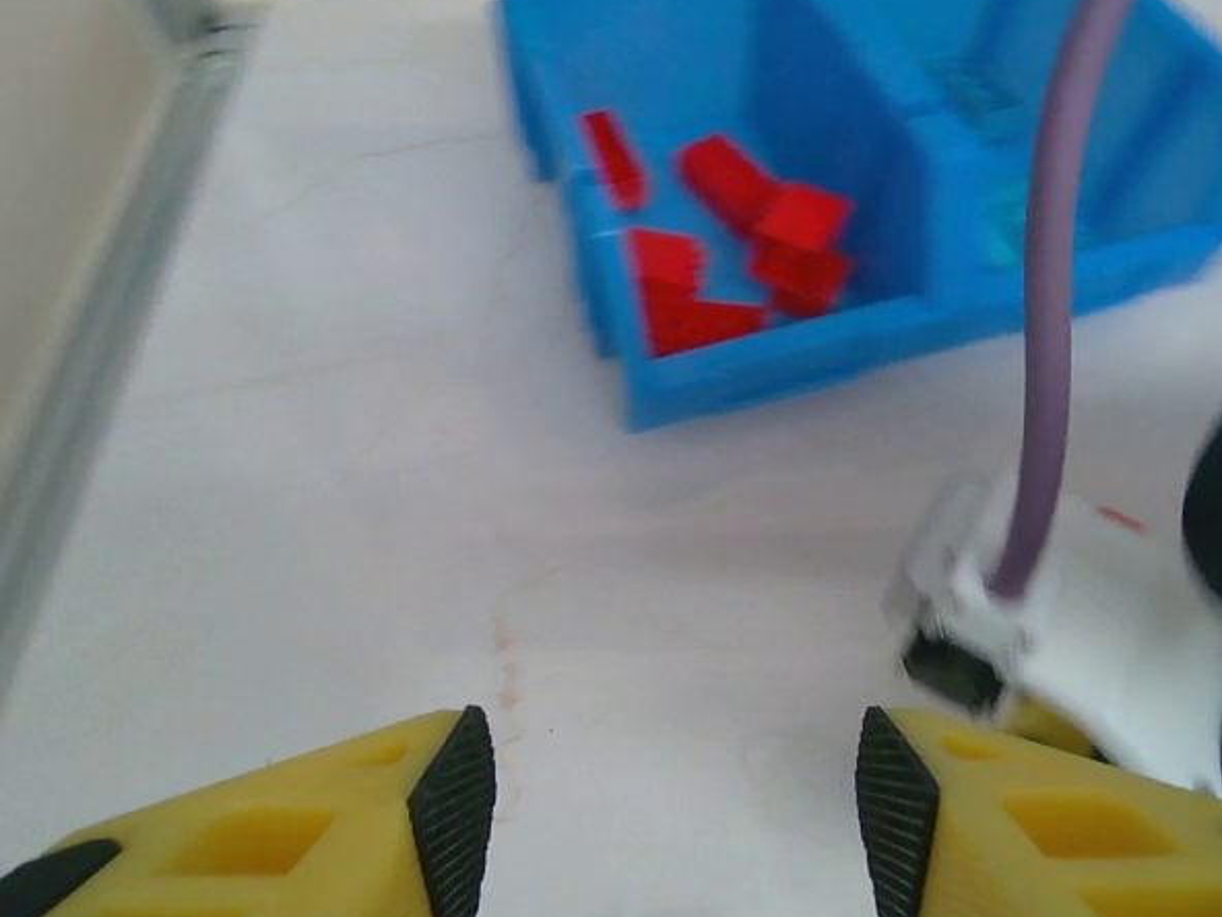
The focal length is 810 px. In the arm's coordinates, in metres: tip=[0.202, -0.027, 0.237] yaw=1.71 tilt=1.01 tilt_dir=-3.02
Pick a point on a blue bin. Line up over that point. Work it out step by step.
Blue bin: pixel (882, 77)
Where the gripper would land: (660, 887)
Gap right in the picture ≈ 0.097 m
Gap up in the picture ≈ 0.300 m
Picture right, in the arm's axes = (cos(yaw), sin(yaw)) = (cos(1.71), sin(1.71)) = (-0.139, 0.990)
Picture up, in the arm's axes = (-sin(yaw), cos(yaw)) = (-0.990, -0.139)
Move = gap right * picture right + gap up * picture up = 0.097 * (-0.139, 0.990) + 0.300 * (-0.990, -0.139) = (-0.310, 0.054) m
Goal = tip + move = (0.202, -0.027) + (-0.310, 0.054) = (-0.108, 0.027) m
Distance to move = sqrt((-0.310)^2 + 0.054^2) = 0.315 m
Lined up to begin with (within 0.02 m)? 0.315 >= 0.02, so no
